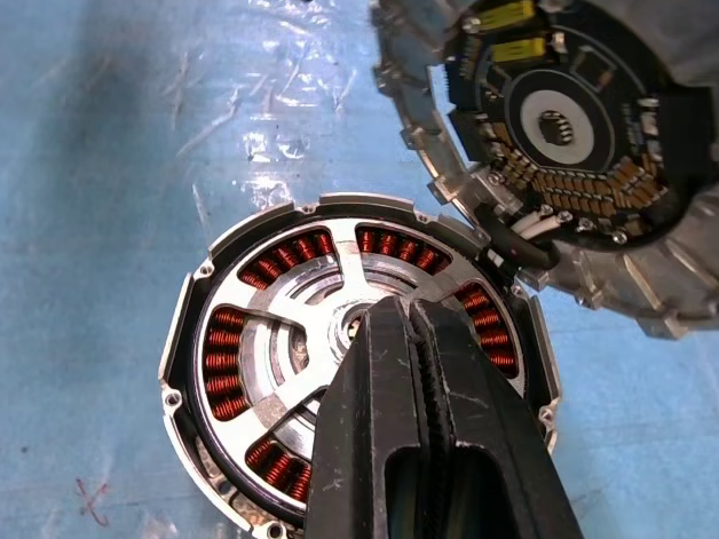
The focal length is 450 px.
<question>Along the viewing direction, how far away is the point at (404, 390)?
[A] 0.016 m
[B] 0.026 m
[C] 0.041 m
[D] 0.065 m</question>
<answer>[D] 0.065 m</answer>
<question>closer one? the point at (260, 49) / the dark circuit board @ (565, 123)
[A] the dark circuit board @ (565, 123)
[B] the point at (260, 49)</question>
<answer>[A] the dark circuit board @ (565, 123)</answer>
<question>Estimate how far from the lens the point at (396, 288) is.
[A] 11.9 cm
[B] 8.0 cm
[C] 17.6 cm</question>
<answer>[A] 11.9 cm</answer>
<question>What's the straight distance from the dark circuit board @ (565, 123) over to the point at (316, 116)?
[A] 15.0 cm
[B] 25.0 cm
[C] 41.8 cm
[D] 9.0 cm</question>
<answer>[A] 15.0 cm</answer>
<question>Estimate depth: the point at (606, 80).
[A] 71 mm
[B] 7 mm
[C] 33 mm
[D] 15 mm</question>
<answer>[A] 71 mm</answer>
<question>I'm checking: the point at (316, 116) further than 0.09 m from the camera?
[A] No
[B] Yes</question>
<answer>[B] Yes</answer>
